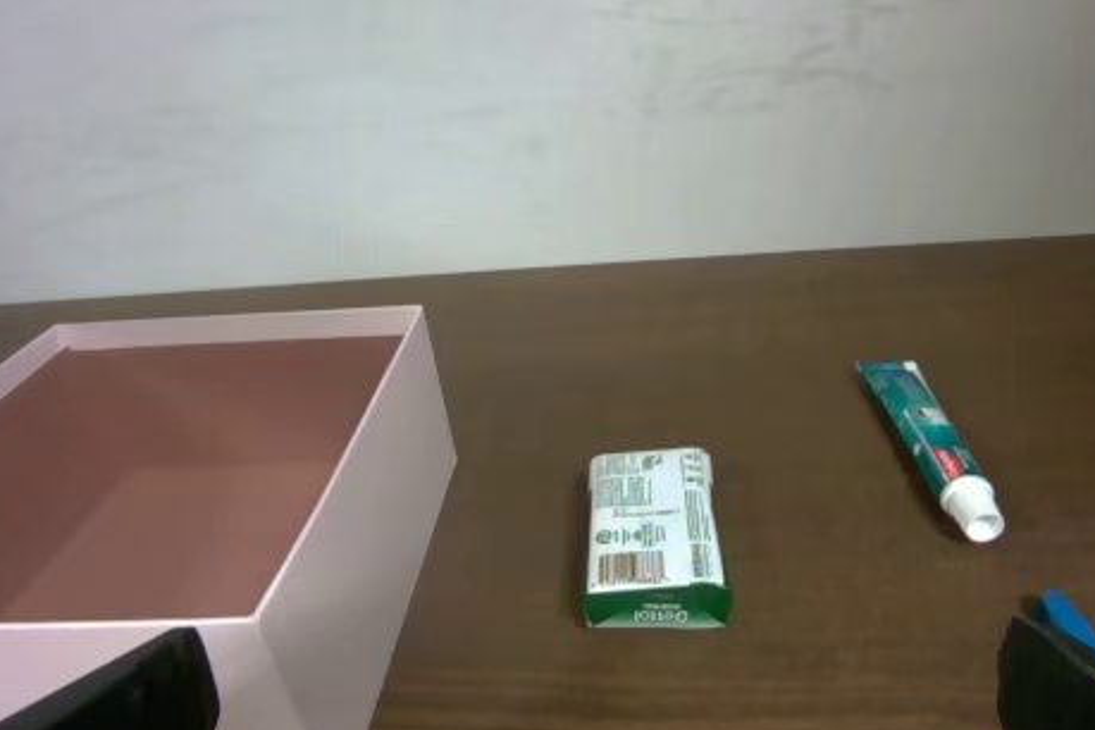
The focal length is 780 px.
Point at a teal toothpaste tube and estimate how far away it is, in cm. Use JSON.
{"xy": [895, 380], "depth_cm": 41.4}
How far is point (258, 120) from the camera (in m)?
0.580
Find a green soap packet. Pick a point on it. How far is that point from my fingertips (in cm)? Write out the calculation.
Where the fingertips would meet: pixel (583, 670), depth ~ 9.5 cm
Green soap packet: pixel (657, 588), depth ~ 29.0 cm
Ahead = object depth - fingertip depth = 29.0 - 9.5 = 19.5 cm
Right of the fingertips ~ 2.7 cm
Down from the fingertips ~ 4.1 cm
Total distance = sqrt(ahead**2 + right**2 + down**2) = sqrt(19.5**2 + 2.7**2 + 4.1**2) = 20.1 cm
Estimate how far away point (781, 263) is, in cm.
59.3
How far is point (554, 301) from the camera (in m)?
0.571
